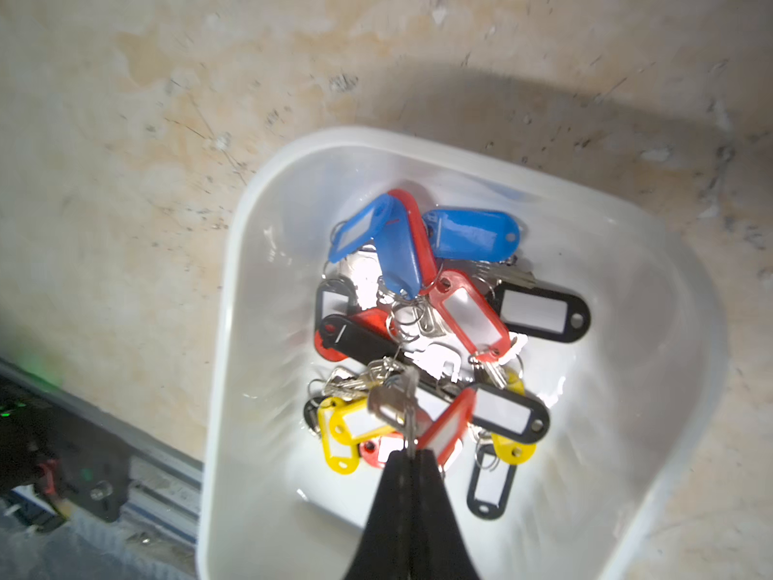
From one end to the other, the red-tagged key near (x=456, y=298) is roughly 47 mm.
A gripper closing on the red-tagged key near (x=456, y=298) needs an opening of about 21 mm.
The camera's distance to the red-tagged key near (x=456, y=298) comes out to 154 mm.
